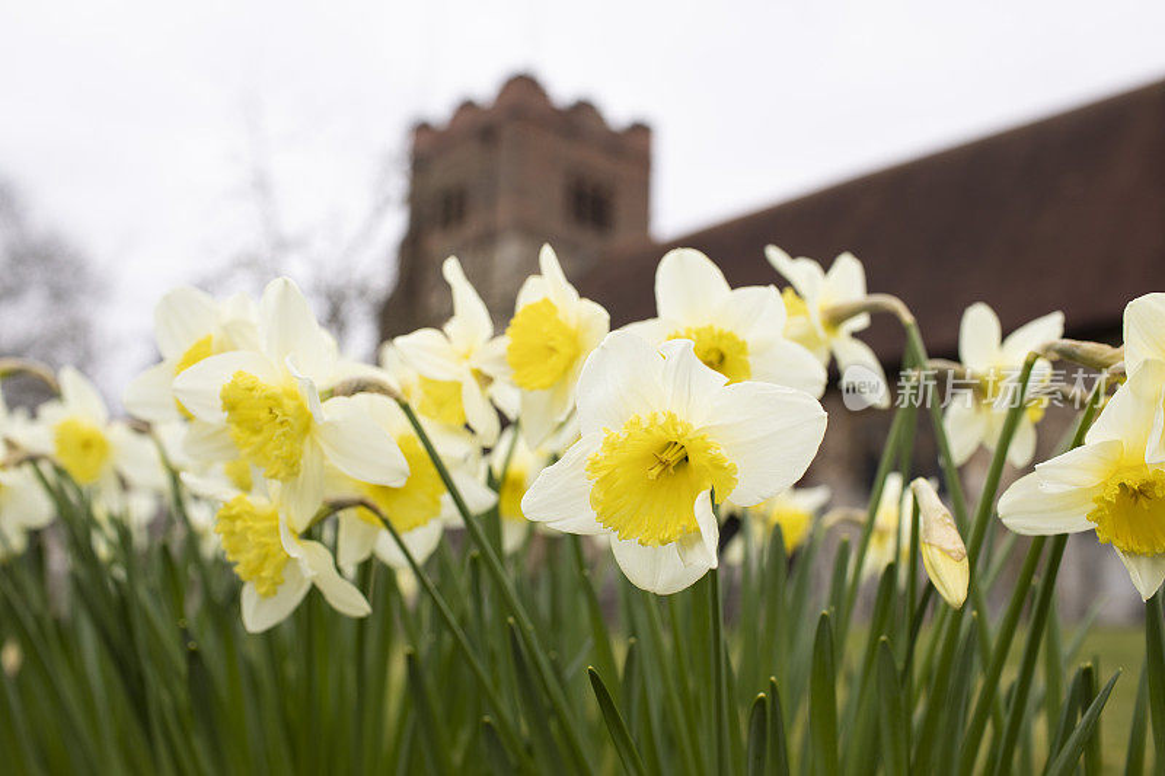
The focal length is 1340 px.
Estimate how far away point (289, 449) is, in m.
0.479
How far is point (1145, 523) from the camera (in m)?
0.425
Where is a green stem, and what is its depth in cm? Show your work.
Position in the image: (508, 596)
Endpoints: (401, 401), (590, 770)
Apparent span = sqrt((590 - 401)^2 + (770 - 401)^2) = 415 px
Real span: about 15.2 cm
Distance from the camera = focal length * real span / apparent span = 1340 * 15.2 / 415 = 49.1 cm
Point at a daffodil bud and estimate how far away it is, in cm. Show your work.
Position in the image: (941, 546)
Endpoints: (921, 478), (960, 607)
Apparent span = sqrt((960 - 921)^2 + (607 - 478)^2) = 135 px
Real span: about 4.4 cm
Distance from the camera = focal length * real span / apparent span = 1340 * 4.4 / 135 = 43.7 cm
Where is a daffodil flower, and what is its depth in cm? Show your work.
Position in the image: (670, 457)
Endpoints: (530, 519), (810, 396)
Apparent span = sqrt((810 - 530)^2 + (519 - 396)^2) = 306 px
Real span: about 9.4 cm
Distance from the camera = focal length * real span / apparent span = 1340 * 9.4 / 306 = 41.2 cm
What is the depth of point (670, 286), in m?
0.509
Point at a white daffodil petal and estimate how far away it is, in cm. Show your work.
Position in the image: (766, 437)
Endpoints: (753, 504), (773, 386)
Apparent span = sqrt((773 - 753)^2 + (504 - 386)^2) = 120 px
Real span: about 3.7 cm
Distance from the camera = focal length * real span / apparent span = 1340 * 3.7 / 120 = 41.3 cm
